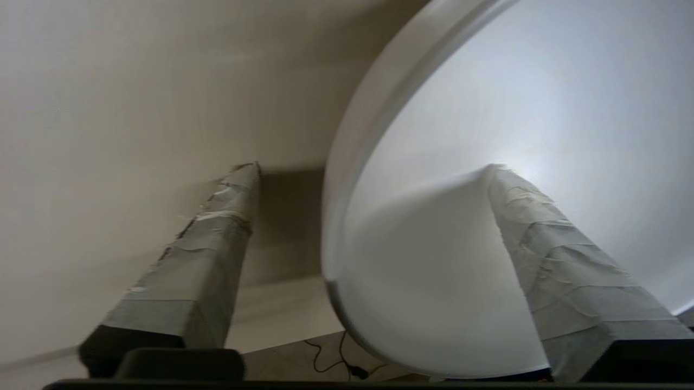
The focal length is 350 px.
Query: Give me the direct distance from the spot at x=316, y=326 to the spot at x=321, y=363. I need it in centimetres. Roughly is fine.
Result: The Euclidean distance from the spot at x=316, y=326 to the spot at x=321, y=363 measures 176 centimetres.
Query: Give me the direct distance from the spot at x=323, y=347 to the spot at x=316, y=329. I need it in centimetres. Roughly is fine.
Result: The Euclidean distance from the spot at x=323, y=347 to the spot at x=316, y=329 measures 170 centimetres.
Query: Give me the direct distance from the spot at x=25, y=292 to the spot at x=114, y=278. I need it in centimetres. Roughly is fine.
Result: The Euclidean distance from the spot at x=25, y=292 to the spot at x=114, y=278 measures 3 centimetres.
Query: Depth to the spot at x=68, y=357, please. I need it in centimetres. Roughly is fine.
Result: The estimated depth of the spot at x=68, y=357 from the camera is 17 centimetres.
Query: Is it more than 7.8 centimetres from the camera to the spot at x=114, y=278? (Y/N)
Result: Y
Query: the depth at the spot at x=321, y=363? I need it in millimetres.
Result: The camera sees the spot at x=321, y=363 at a depth of 1788 millimetres.
